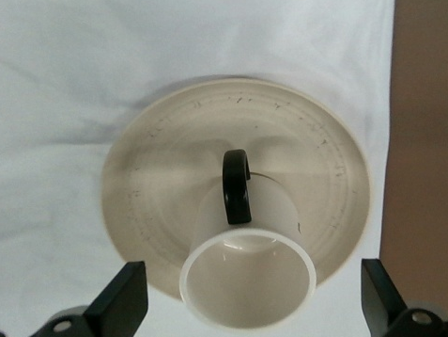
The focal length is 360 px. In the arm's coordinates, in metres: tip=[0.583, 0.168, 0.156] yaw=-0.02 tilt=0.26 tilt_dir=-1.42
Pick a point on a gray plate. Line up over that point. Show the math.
Gray plate: pixel (163, 161)
Spot straight below the gripper: (254, 137)
Error right in the picture: about -0.078 m
Error up in the picture: about -0.019 m
Picture right, in the arm's axes = (cos(yaw), sin(yaw)) = (cos(-0.02), sin(-0.02)) = (1.000, -0.020)
Picture up, in the arm's axes = (-sin(yaw), cos(yaw)) = (0.020, 1.000)
Move = error right * picture right + error up * picture up = -0.078 * (1.000, -0.020) + (-0.019) * (0.020, 1.000) = (-0.078, -0.017) m
Target = tip + move = (0.583, 0.168) + (-0.078, -0.017) = (0.505, 0.151) m
Length of the move = sqrt((-0.078)^2 + (-0.017)^2) = 0.080 m
Already lined up (within 0.02 m)? 0.080 >= 0.02, so no
